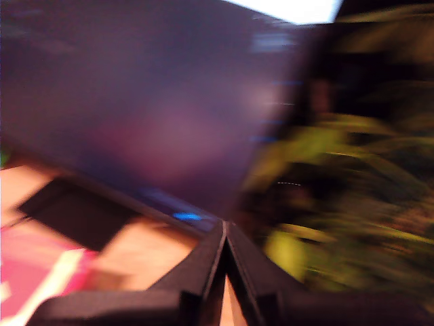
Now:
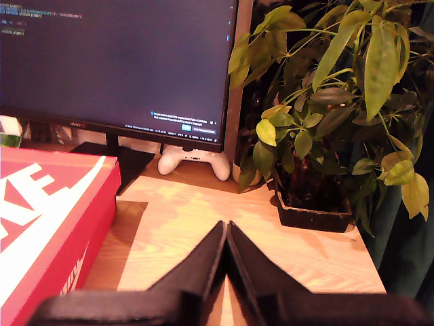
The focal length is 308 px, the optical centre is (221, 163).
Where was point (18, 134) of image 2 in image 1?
out of view
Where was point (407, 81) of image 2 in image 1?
out of view
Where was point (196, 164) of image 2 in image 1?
hidden
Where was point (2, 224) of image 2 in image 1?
out of view
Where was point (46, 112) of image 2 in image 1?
[18, 150]
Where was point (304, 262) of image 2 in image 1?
out of view
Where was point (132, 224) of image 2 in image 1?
hidden
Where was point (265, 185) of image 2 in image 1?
hidden
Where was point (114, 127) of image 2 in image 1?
[97, 190]
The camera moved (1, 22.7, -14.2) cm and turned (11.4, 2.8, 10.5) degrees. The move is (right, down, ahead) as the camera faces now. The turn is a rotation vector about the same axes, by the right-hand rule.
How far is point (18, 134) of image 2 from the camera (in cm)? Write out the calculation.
In image 1: out of view, so can't triangulate
Depth ~ 67.4 cm
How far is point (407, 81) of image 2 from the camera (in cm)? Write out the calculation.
In image 1: out of view, so can't triangulate
Depth ~ 52.0 cm
